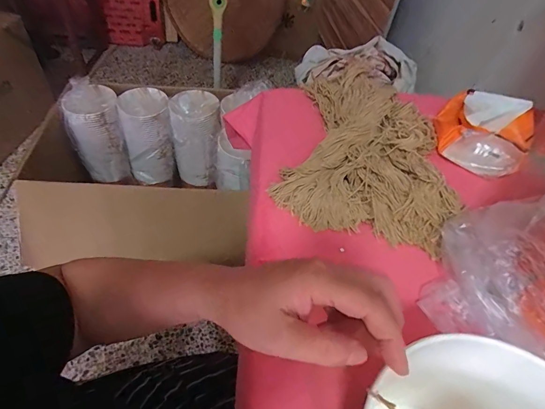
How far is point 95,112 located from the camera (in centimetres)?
104.9

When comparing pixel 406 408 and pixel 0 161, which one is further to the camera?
pixel 0 161

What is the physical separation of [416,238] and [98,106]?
3.407 ft

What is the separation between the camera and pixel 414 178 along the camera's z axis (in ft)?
1.593

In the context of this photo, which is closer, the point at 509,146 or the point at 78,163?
the point at 509,146

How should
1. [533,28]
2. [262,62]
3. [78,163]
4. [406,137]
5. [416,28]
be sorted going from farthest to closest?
[262,62] → [416,28] → [78,163] → [533,28] → [406,137]

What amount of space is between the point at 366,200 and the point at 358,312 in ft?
0.886

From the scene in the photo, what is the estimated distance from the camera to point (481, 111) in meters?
0.559

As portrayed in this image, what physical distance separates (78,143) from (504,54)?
4.204ft

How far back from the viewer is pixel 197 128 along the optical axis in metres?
1.110

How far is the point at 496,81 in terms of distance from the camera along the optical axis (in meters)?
0.951

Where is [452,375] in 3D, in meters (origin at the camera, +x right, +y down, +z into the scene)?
(0.135, 0.130, 0.272)

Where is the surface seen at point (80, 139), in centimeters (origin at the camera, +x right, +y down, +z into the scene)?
(-65.2, -22.1, 111.5)

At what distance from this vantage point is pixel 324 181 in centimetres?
46.5

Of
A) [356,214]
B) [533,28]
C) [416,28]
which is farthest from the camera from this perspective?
[416,28]

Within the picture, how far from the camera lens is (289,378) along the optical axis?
0.340m

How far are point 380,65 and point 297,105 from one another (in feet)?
1.867

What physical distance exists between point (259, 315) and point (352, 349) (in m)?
0.058

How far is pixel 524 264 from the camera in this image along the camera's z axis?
0.348 m

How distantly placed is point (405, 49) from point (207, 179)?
93.6cm

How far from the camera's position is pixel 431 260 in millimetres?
439

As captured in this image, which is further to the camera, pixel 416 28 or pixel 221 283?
pixel 416 28

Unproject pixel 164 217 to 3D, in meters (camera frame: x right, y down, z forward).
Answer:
(-0.303, 0.036, 0.938)
